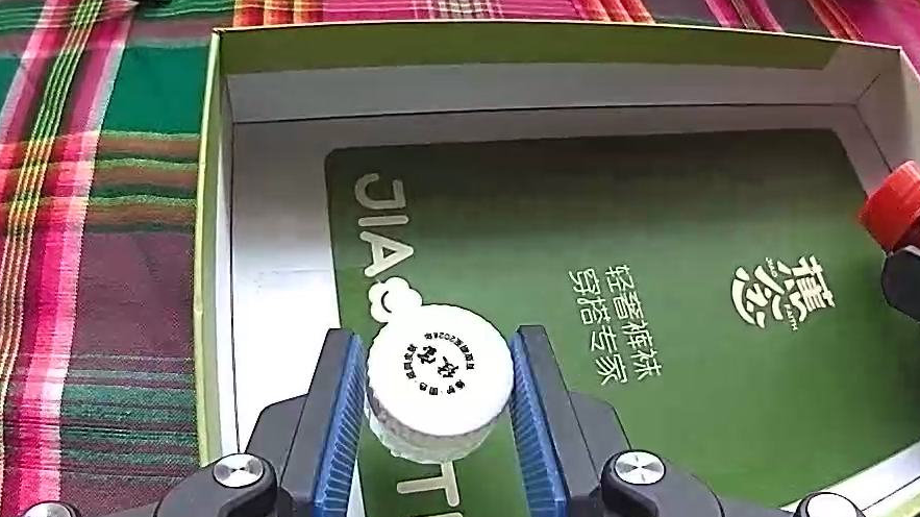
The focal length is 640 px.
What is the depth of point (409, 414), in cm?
10.5
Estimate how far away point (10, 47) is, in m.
0.18
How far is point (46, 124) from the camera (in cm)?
16.7
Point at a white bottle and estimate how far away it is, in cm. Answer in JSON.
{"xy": [439, 397], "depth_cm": 10.8}
